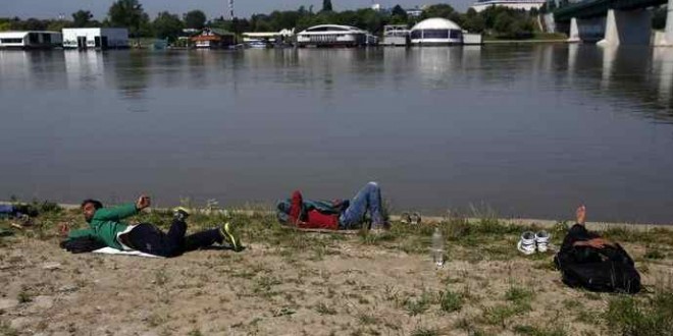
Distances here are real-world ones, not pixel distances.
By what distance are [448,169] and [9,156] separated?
1232cm

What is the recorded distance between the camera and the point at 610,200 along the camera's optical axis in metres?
13.7

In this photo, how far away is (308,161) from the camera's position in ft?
59.0

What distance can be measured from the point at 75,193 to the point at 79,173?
7.14ft

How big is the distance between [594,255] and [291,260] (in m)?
3.30

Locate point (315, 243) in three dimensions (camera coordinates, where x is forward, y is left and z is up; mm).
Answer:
(8789, 264, -958)

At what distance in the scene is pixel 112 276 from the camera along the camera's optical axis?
762 cm

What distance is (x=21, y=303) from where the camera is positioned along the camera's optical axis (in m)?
6.80

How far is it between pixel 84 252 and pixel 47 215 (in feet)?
8.42

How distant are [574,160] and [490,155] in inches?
82.5

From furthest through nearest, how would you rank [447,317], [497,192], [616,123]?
[616,123], [497,192], [447,317]

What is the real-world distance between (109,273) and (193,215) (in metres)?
2.91

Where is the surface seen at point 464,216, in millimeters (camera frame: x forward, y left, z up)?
(11609, -2133, -807)

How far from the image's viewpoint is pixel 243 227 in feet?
31.9

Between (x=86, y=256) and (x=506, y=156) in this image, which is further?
(x=506, y=156)

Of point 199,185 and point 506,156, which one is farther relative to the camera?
point 506,156

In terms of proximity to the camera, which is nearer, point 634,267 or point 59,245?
point 634,267

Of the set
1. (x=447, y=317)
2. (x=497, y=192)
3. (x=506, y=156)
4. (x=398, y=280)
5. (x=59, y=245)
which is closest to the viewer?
(x=447, y=317)

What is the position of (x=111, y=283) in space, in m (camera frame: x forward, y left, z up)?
(7.40, 2.39, -1.23)

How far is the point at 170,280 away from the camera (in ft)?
24.4

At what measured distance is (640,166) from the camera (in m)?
16.8

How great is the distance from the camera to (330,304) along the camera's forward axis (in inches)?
259

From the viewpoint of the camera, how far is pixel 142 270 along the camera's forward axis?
25.6ft
